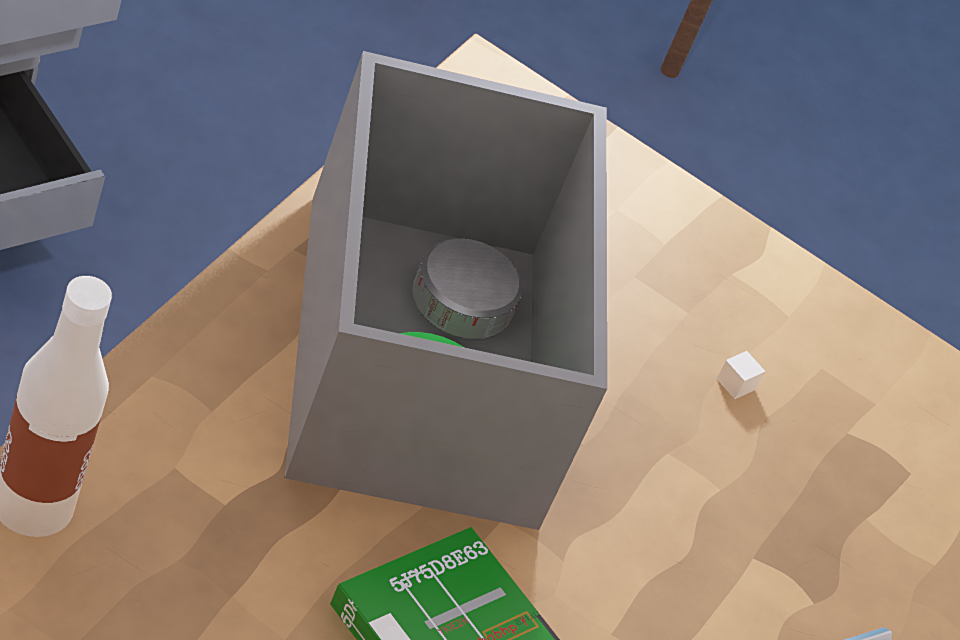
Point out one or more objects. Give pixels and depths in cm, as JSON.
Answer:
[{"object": "bottle", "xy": [56, 417], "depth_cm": 191.0}]

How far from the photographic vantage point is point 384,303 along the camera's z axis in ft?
7.389

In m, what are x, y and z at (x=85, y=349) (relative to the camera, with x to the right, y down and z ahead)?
(-0.265, 0.020, 1.883)

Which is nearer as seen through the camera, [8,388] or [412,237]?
[412,237]

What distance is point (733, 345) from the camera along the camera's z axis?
92.00 inches

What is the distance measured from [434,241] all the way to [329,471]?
0.290 meters

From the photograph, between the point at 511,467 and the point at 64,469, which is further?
the point at 511,467

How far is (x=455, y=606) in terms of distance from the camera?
2.039 meters

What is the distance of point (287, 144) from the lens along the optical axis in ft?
11.992

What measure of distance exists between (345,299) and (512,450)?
0.177m

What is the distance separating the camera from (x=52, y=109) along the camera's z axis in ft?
11.736

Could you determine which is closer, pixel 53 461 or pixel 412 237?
pixel 53 461

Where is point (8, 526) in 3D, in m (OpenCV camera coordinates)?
(-0.337, 0.148, 2.004)

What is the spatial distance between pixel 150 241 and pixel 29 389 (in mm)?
1572

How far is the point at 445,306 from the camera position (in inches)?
87.66

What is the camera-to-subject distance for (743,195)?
384.0 cm

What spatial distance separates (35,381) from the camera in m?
1.906

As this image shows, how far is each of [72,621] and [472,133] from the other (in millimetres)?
531
